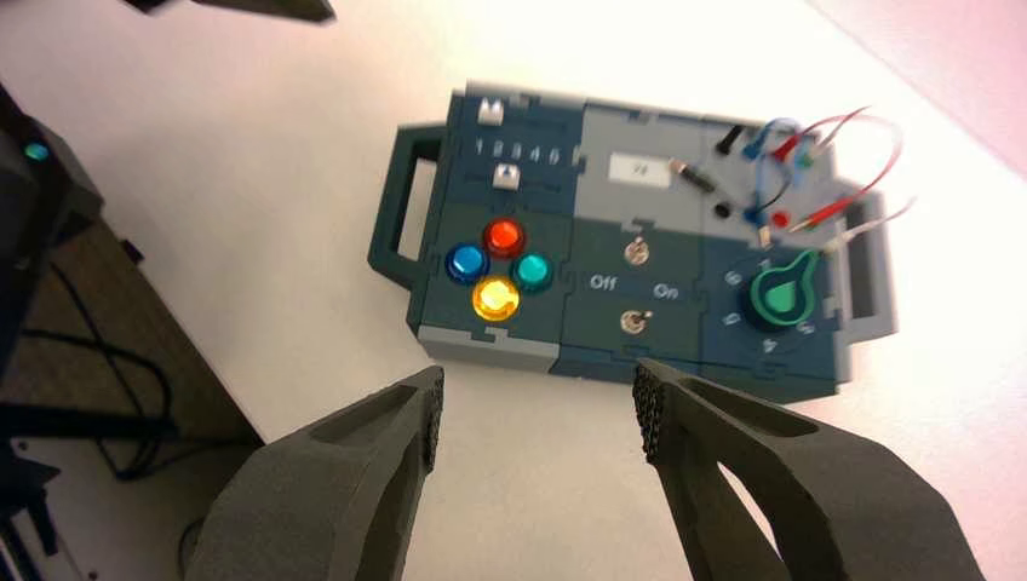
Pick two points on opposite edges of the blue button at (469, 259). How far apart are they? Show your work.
Physical size ≈ 2.8 cm
Edge pixels: (451, 275), (481, 251)
Apparent size = √((481 - 451)² + (275 - 251)²) = 38 px
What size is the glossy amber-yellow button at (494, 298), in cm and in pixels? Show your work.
Physical size ≈ 3.4 cm
Edge pixels: (471, 298), (520, 298)
Apparent size = 520 - 471 = 49 px
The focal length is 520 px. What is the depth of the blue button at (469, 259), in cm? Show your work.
Distance = focal length · physical size / apparent size = 520 · 2.8 / 38 = 38.3 cm
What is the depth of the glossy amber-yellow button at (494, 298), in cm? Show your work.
Distance = focal length · physical size / apparent size = 520 · 3.4 / 49 = 36.1 cm
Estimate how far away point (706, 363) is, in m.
0.357
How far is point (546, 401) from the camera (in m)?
0.431
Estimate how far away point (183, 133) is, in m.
0.498
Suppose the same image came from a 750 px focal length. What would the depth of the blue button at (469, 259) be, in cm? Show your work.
Distance = focal length · physical size / apparent size = 750 · 2.8 / 38 = 55.3 cm
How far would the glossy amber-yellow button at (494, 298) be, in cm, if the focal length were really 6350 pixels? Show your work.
Distance = focal length · physical size / apparent size = 6350 · 3.4 / 49 = 440.6 cm
